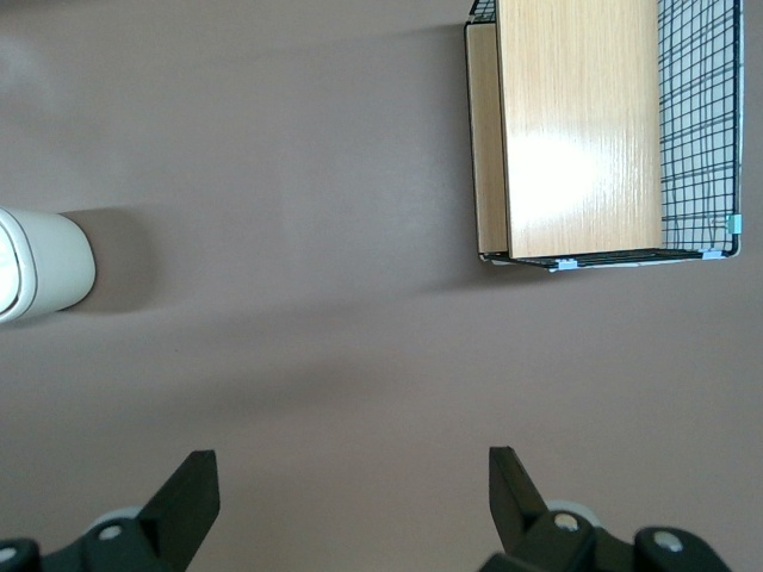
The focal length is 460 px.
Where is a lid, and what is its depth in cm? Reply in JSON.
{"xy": [8, 265], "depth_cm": 47.4}
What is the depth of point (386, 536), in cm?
65.9
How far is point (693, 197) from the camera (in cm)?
41.9
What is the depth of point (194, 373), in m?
0.629
